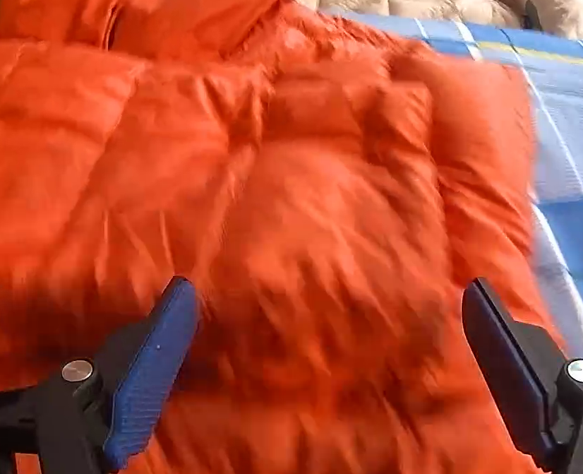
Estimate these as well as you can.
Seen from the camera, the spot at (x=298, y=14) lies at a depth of 10.4 inches.
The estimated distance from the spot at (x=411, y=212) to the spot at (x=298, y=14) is 7.0 inches.
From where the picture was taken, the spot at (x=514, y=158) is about 7.2 inches away.
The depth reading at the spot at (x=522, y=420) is 2.9 inches.
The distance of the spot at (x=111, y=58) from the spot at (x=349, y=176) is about 5.3 inches.
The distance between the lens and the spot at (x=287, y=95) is 7.5 inches.
